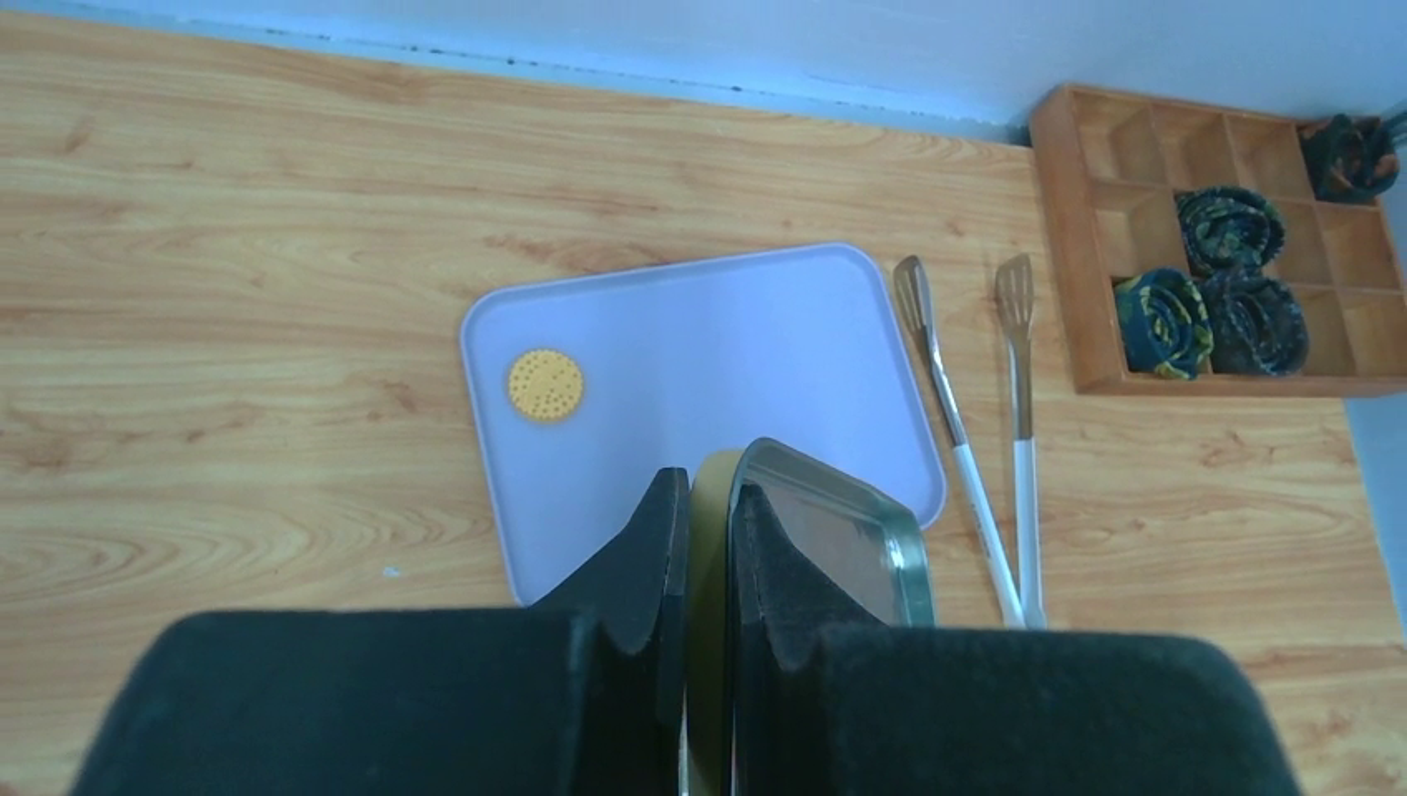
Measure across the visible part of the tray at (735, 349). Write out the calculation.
True size ≈ 31.1 cm
Edges: (481, 453), (911, 370)
Size in the image = √((911 - 481)² + (453 - 370)²) = 438 px
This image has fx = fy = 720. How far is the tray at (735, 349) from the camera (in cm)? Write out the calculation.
Depth = focal length · true size / size in the image = 720 · 31.1 / 438 = 51.1 cm
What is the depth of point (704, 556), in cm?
11.3
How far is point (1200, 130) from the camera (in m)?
0.651
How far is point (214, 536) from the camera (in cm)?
39.9
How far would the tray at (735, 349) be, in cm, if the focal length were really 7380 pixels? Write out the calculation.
Depth = focal length · true size / size in the image = 7380 · 31.1 / 438 = 524.0 cm
